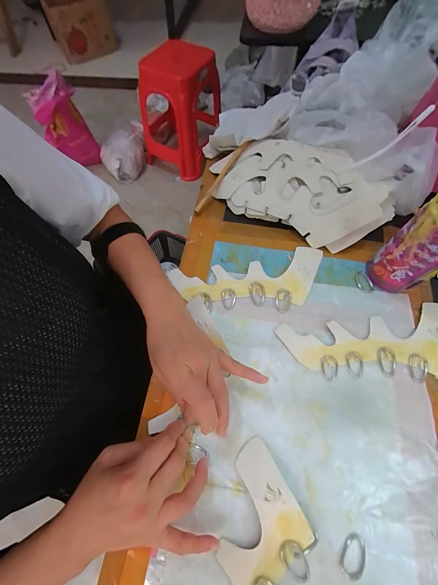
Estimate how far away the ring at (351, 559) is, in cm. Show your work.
Endpoints: (356, 532), (350, 580)
Actual size ≈ 4.4 cm
Size in the image = sqrt((356 - 350)^2 + (580 - 532)^2) = 48 px
Focal length ≈ 250 px
Depth = focal length * actual size / size in the image = 250 * 4.4 / 48 = 22.9 cm
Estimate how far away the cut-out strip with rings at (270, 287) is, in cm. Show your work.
Endpoints: (172, 284), (322, 256)
Actual size ≈ 21.8 cm
Size in the image = sqrt((322 - 172)^2 + (284 - 256)^2) = 153 px
Depth = focal length * actual size / size in the image = 250 * 21.8 / 153 = 35.6 cm
